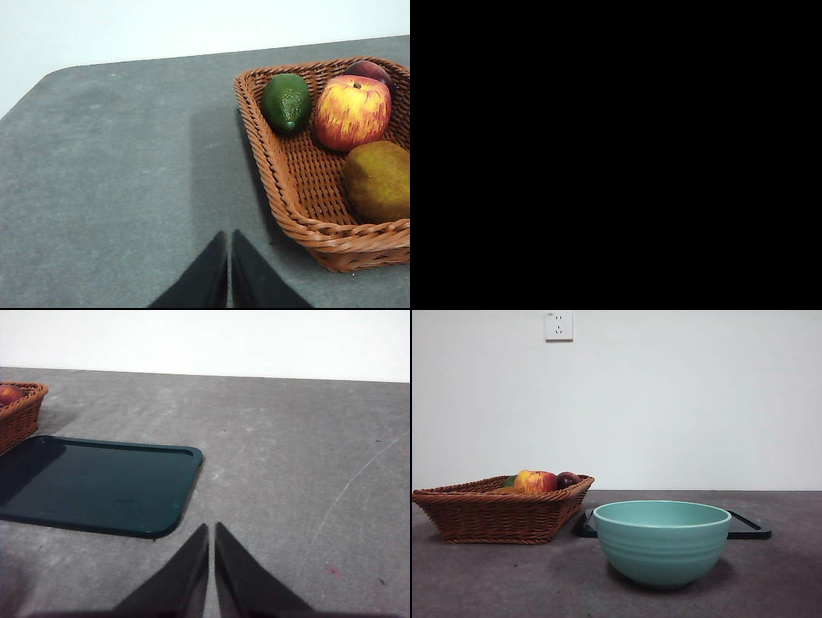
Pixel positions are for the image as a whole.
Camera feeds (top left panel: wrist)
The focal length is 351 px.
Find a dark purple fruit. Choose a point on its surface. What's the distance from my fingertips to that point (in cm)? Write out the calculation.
Where the fingertips would meet: pixel (232, 240), depth: about 12.3 cm
Dark purple fruit: pixel (369, 68), depth: about 38.3 cm
Ahead = object depth - fingertip depth = 38.3 - 12.3 = 26.0 cm
Right of the fingertips: about 15.0 cm
Down from the fingertips: about -12.5 cm
Distance = sqrt(ahead^2 + right^2 + down^2) = sqrt(26.0^2 + 15.0^2 + (-12.5)^2) = 32.5 cm
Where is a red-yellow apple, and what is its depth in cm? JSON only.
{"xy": [352, 113], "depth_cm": 31.6}
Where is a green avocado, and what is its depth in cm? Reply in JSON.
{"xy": [286, 102], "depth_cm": 36.5}
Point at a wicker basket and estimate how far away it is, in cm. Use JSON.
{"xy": [363, 237], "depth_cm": 19.9}
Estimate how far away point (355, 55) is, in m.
0.648
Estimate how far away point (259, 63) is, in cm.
64.7
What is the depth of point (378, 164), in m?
0.258
